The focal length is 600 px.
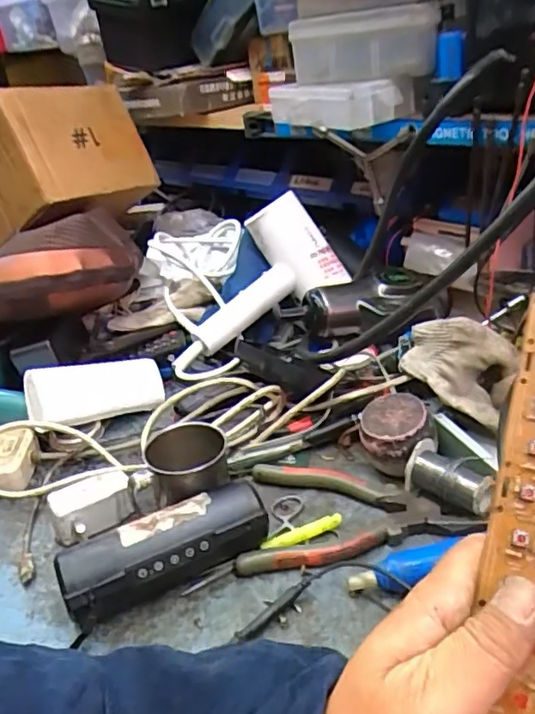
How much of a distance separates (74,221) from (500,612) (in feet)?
1.886

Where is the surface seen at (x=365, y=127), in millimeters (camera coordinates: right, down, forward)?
(102, -238, 624)

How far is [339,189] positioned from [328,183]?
21 mm

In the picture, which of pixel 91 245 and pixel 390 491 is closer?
pixel 390 491

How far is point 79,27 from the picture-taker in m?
0.865

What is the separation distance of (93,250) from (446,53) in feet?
1.311

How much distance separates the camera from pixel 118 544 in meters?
0.422

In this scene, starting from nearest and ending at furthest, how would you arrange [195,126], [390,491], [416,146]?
[390,491], [416,146], [195,126]

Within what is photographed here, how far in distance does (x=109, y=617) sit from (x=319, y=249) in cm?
46.6

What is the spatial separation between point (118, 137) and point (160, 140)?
0.135m

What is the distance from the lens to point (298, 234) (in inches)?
27.78

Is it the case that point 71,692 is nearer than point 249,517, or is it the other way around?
point 71,692

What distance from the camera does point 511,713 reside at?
237 millimetres

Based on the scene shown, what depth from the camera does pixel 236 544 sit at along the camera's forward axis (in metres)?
0.439

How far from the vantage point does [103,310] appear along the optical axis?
81.3 centimetres

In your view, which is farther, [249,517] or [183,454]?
[183,454]

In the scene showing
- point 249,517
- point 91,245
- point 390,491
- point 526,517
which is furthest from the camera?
point 91,245

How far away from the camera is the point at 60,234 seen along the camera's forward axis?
639mm

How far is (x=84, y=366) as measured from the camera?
63.1cm

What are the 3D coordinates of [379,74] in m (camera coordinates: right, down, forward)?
(0.111, -0.279, 0.592)

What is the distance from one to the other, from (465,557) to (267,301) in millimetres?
493

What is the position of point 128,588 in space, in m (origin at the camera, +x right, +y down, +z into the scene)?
(-0.095, 0.158, 0.406)

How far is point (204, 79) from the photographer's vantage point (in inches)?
32.11
